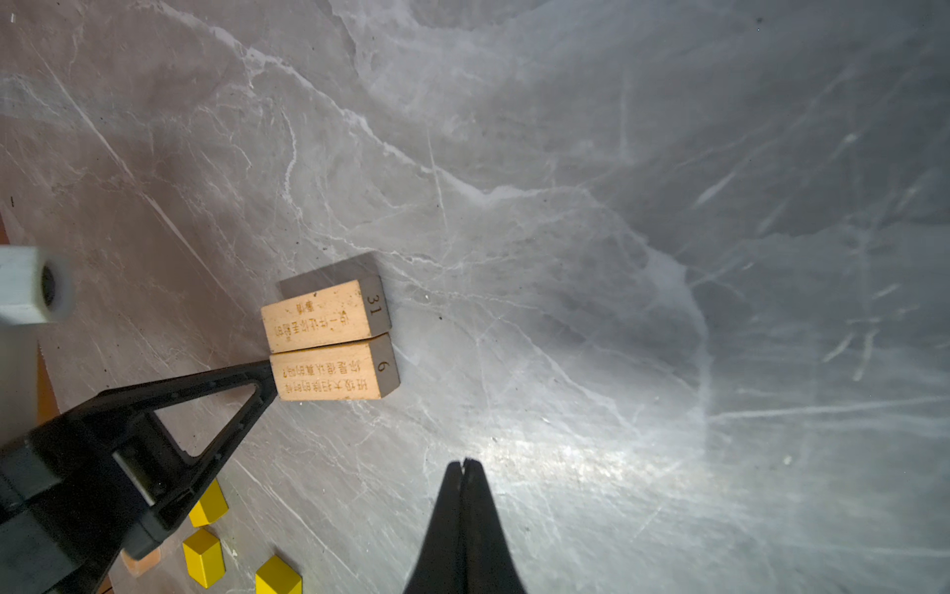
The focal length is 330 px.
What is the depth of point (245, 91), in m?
0.179
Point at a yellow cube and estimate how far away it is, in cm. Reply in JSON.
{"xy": [203, 545], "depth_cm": 27.9}
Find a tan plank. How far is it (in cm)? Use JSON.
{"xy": [344, 372], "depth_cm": 15.6}
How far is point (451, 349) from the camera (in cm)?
14.4
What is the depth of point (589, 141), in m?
0.107
